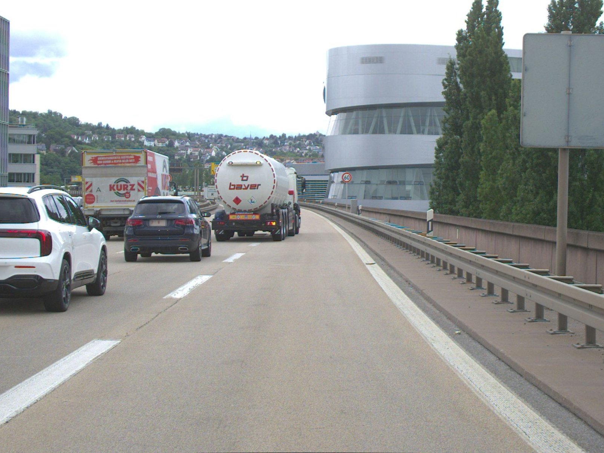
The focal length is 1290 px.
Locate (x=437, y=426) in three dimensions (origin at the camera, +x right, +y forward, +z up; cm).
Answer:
(93, 891, -137)

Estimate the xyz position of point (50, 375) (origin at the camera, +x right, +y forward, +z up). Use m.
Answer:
(-2.17, 11.11, -1.27)

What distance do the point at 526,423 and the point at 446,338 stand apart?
5.43m

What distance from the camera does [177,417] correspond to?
9100 mm

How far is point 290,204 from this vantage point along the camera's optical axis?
51233 mm

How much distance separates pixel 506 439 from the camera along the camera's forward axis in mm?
8502

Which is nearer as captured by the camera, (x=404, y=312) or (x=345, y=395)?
(x=345, y=395)

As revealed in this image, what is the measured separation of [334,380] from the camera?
36.0 ft

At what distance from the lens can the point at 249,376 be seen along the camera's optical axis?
11190 mm

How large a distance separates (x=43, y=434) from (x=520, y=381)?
14.8 ft

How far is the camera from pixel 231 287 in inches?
876

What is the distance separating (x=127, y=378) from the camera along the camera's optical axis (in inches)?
432

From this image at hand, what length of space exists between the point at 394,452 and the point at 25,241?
861 centimetres

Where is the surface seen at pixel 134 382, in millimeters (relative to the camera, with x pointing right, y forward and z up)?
(-1391, 10748, -1291)

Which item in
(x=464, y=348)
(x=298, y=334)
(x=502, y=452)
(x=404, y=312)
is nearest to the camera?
(x=502, y=452)

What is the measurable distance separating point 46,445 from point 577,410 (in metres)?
3.92

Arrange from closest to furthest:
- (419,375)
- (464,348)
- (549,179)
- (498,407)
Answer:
1. (498,407)
2. (419,375)
3. (464,348)
4. (549,179)

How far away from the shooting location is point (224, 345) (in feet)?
44.9

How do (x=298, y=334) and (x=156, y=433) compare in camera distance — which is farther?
(x=298, y=334)

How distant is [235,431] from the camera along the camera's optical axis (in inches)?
336

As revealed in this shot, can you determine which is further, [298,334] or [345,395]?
[298,334]

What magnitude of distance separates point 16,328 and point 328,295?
674 centimetres

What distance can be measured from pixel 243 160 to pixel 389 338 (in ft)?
107
